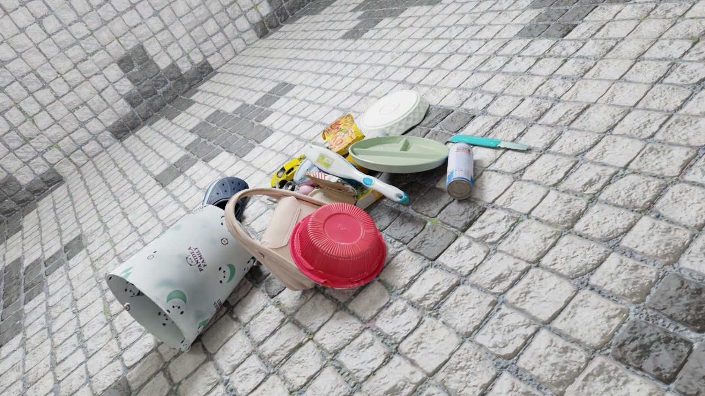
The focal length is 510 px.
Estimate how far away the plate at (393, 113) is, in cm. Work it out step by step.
Edges: (364, 134), (422, 96)
Actual size across the line of sight ~ 19.5 cm
Size in the image = sqrt((422 - 364)**2 + (134 - 96)**2) = 69 px
Distance = focal length * actual size / size in the image = 510 * 19.5 / 69 = 144.1 cm
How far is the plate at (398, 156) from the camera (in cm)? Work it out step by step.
Edges: (348, 151), (449, 151)
Actual size across the line of sight ~ 23.1 cm
Size in the image = 449 - 348 = 101 px
Distance = focal length * actual size / size in the image = 510 * 23.1 / 101 = 116.6 cm
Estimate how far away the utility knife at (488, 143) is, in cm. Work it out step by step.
Edges: (450, 137), (529, 148)
Actual size across the line of sight ~ 17.7 cm
Size in the image = sqrt((529 - 450)**2 + (148 - 137)**2) = 80 px
Distance = focal length * actual size / size in the image = 510 * 17.7 / 80 = 112.8 cm
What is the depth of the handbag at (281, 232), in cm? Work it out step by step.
Edges: (226, 203), (327, 203)
Actual size across the line of sight ~ 20.7 cm
Size in the image = 327 - 226 = 101 px
Distance = focal length * actual size / size in the image = 510 * 20.7 / 101 = 104.5 cm
